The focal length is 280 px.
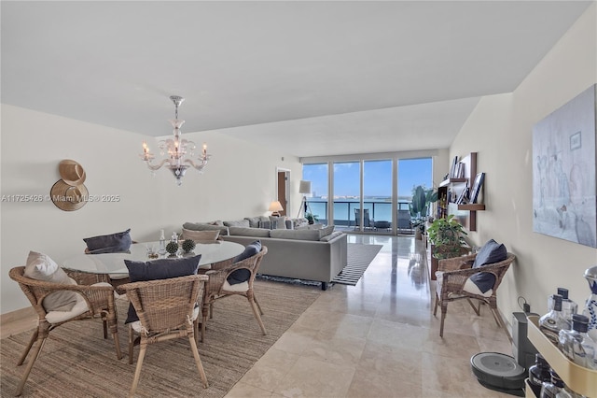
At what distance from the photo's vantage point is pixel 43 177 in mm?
3264

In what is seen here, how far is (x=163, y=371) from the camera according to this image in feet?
7.07

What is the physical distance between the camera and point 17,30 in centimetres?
164

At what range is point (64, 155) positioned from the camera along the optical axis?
11.4 feet

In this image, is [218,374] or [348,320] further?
[348,320]

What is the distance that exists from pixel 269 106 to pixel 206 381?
8.50 ft

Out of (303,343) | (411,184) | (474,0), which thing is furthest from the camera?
(411,184)

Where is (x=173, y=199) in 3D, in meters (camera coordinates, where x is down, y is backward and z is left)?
(0.01, -4.91, 2.17)

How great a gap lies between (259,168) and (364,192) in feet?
12.6

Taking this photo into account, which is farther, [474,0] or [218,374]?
[218,374]

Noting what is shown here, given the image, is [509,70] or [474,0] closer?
[474,0]

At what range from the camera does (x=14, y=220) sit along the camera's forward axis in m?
3.04

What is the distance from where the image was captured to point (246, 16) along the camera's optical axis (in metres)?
1.52

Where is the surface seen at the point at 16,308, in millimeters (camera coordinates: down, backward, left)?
(1203, -3092, 3096)

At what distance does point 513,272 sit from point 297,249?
248 centimetres

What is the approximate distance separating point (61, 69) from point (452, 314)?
431 centimetres

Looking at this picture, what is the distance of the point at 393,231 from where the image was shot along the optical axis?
9078 mm

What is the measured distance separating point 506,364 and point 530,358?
0.16 metres

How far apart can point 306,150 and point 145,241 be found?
5.44 m

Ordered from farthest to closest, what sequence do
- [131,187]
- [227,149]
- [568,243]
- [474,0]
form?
[227,149], [131,187], [568,243], [474,0]

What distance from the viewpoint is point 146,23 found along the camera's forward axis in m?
1.58

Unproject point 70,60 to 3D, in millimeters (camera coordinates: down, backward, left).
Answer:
(-988, -2010, 1627)

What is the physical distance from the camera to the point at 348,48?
1.86m
